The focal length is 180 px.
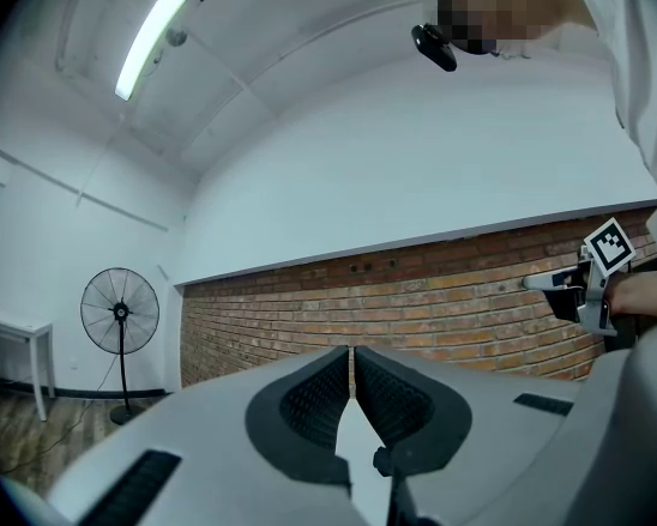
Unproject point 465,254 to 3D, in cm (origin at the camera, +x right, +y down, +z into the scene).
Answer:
(56.9, -3.3, 63.0)

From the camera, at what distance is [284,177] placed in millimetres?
1139

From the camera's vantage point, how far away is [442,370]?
0.224 ft

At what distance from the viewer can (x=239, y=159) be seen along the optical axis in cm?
166.3

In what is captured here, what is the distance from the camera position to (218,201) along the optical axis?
5.263 ft

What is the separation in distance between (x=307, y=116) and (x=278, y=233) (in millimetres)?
1071

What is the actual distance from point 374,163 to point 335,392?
945 millimetres

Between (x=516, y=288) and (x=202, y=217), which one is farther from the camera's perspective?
(x=202, y=217)

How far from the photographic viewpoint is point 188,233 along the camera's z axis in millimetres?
1876

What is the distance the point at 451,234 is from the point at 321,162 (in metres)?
0.817

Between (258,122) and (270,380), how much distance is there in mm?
2317

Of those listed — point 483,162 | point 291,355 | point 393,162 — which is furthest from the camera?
point 291,355

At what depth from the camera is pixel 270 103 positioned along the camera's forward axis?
4.676ft

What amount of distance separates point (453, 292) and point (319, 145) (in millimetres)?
1143

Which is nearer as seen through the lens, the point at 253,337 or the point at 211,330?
the point at 253,337

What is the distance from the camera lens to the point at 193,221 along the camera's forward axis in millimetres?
1890

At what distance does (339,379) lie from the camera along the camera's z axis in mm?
94

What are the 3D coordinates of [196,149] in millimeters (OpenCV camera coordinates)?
(-1737, -1437, 1850)

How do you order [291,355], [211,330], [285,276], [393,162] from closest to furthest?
1. [393,162]
2. [291,355]
3. [285,276]
4. [211,330]

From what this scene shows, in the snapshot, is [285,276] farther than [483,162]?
Yes

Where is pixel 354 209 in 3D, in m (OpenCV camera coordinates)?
(0.115, -0.248, 0.799)

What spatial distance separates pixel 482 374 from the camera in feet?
0.187

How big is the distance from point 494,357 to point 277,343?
106.5 centimetres
